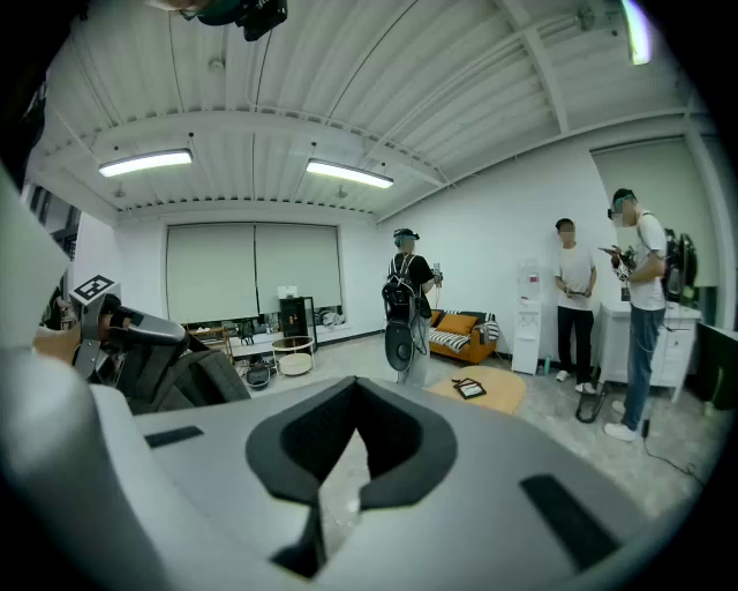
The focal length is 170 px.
Query: Give me the direct distance from the surface at [431, 331] to the surface at [407, 199]. Answer in a sentence.
Result: Going straight from the surface at [431, 331] to the surface at [407, 199] covers 2.29 m.
Query: Less than 3 m between the lens and the surface at [431, 331]? Write 1 for yes and 0 for no.
Result: 1
Query: the depth at the surface at [511, 312]? Answer in a sentence.
Result: From the look of it, the surface at [511, 312] is 1.75 m from the camera.
Query: From the camera, how far is the surface at [228, 208]? Answer in a sentence.
Result: The camera is separated from the surface at [228, 208] by 2.34 m.
Query: distance from camera to the surface at [333, 233]? Answer in a sentence.
Result: From the look of it, the surface at [333, 233] is 3.47 m from the camera.
Query: Based on this photo, what's the distance between the surface at [475, 230] and the surface at [511, 312]? Answer in a sentence.
Result: The distance of the surface at [475, 230] from the surface at [511, 312] is about 1.17 m.
